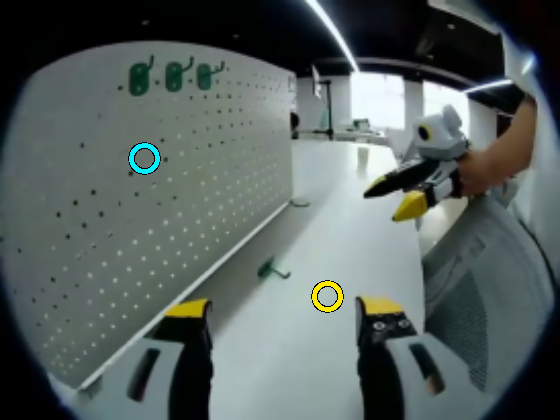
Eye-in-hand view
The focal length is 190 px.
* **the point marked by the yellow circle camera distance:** 9.8 in
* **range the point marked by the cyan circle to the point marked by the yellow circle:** 12.0 in
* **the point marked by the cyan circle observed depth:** 6.5 in
